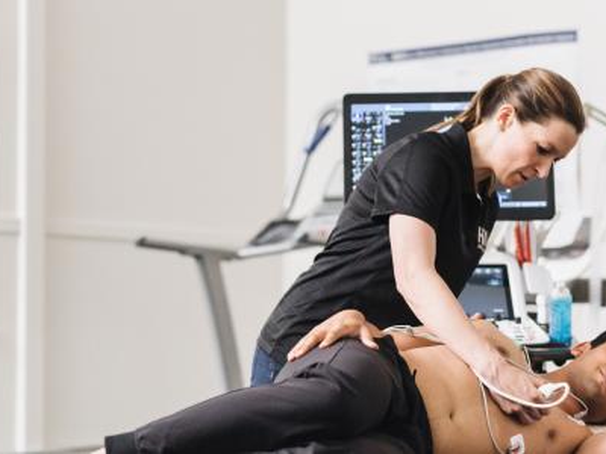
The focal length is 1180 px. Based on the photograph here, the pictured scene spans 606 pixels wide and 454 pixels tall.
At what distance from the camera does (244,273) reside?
4878 millimetres

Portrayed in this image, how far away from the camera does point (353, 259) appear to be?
1.96 meters

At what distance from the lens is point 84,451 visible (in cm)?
421

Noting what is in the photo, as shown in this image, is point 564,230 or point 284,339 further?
point 564,230

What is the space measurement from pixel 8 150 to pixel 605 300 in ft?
6.72

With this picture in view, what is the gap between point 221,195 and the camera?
4.77 meters

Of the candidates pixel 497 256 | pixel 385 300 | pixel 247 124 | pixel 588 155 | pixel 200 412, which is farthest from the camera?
pixel 247 124

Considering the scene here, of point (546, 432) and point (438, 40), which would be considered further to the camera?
point (438, 40)

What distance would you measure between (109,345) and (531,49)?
6.09 feet

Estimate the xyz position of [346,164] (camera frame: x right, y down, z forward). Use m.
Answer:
(0.10, -0.15, 2.78)

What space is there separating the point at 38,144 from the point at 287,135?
1.25 m

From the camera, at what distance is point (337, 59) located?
4725mm

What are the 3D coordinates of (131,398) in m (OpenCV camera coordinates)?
(-0.64, 0.64, 4.40)

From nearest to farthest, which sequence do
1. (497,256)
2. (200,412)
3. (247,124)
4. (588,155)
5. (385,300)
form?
1. (200,412)
2. (385,300)
3. (497,256)
4. (588,155)
5. (247,124)

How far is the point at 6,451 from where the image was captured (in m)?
3.98

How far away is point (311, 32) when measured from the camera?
4.85 m

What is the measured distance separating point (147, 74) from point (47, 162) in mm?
592

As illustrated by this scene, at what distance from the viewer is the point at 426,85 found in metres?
4.45

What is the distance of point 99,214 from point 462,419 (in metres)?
2.59

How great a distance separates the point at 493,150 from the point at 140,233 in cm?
267

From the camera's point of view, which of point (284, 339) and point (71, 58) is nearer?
point (284, 339)

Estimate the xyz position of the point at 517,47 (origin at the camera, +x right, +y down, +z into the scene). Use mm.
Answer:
(772, -647, 4242)

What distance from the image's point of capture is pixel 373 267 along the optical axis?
6.38 feet
